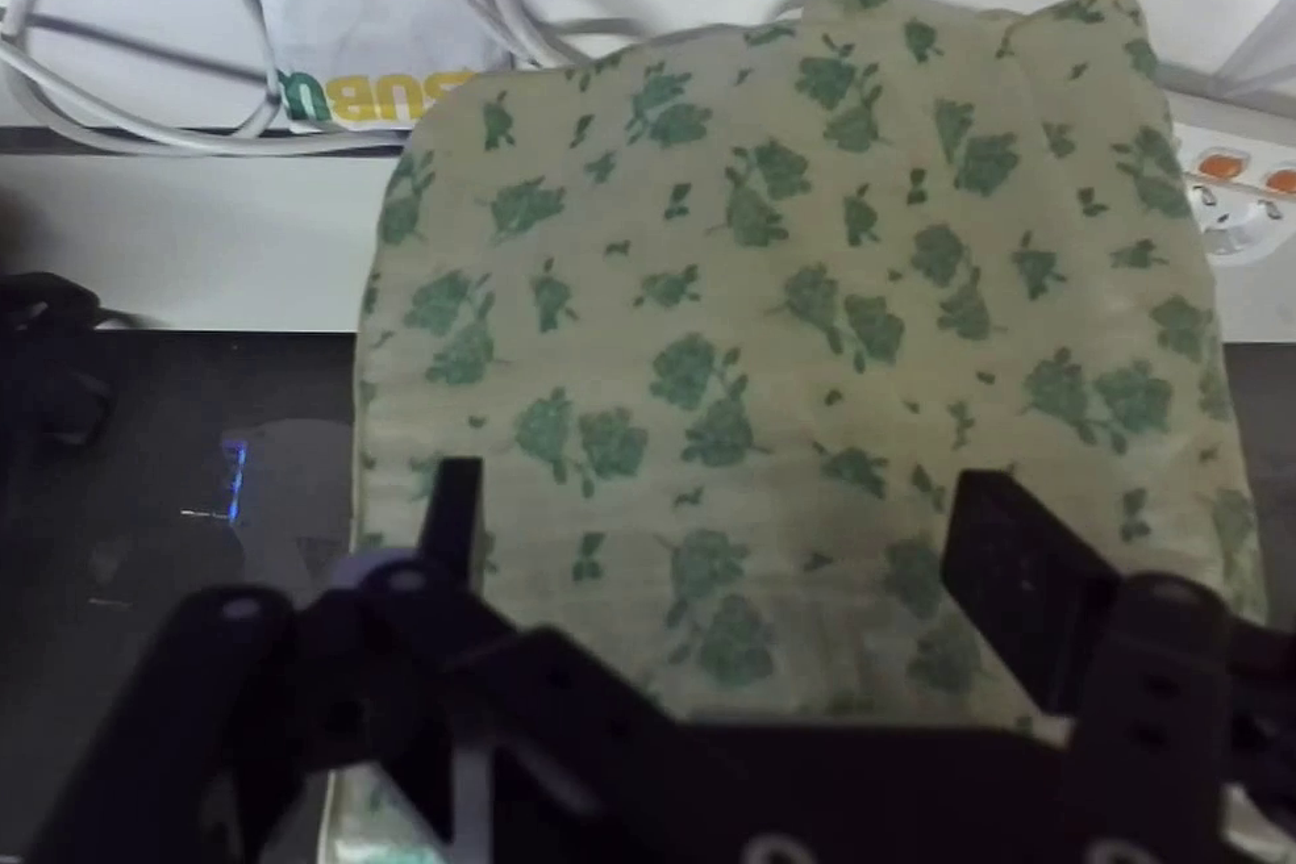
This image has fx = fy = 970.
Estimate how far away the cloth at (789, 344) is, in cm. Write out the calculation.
True size ~ 17.7 cm
Endpoints: (360, 331), (1221, 358)
Size in the image = sqrt((1221 - 360)**2 + (358 - 331)**2) = 861 px
Depth = focal length * true size / size in the image = 970 * 17.7 / 861 = 19.9 cm
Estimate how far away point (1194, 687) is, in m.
0.093
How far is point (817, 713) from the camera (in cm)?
15.6
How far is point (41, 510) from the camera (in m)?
0.646
